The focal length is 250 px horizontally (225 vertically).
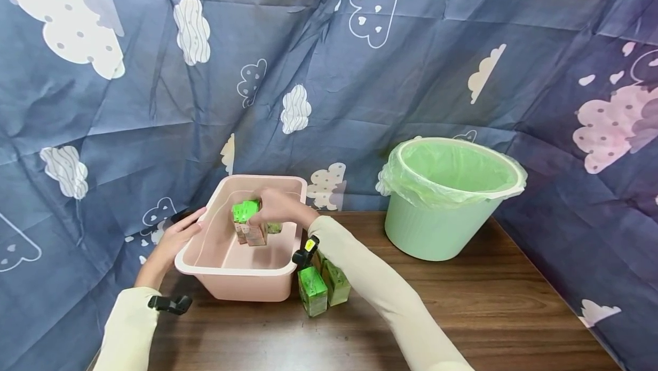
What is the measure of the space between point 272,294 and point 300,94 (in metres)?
0.500

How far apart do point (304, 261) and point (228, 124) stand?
1.217ft

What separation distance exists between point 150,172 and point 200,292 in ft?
1.083

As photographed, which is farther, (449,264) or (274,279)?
(449,264)

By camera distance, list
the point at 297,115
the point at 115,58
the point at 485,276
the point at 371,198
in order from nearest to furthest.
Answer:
the point at 115,58
the point at 297,115
the point at 485,276
the point at 371,198

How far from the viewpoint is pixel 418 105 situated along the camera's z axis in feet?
2.040

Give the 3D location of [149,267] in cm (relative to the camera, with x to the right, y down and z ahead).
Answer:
(-31.7, 16.1, 43.6)

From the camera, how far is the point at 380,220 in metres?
0.802

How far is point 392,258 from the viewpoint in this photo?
68.9 cm

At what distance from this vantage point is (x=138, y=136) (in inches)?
20.05

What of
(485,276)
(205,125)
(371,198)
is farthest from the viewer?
(371,198)

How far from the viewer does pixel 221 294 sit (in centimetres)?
55.9

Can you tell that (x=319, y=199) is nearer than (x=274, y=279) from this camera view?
No

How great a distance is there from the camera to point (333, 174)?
2.423 feet

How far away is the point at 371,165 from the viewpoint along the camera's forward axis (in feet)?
2.396

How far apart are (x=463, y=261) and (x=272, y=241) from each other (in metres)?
0.523

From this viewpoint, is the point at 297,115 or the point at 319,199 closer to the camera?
the point at 297,115

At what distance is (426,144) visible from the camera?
69.8 centimetres

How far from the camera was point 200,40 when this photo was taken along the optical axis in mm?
457

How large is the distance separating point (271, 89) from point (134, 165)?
0.354 meters

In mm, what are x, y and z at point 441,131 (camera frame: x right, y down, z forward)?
(303, -162, 701)

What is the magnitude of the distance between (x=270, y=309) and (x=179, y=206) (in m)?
0.393

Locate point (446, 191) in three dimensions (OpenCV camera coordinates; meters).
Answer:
(0.225, 0.012, 0.496)
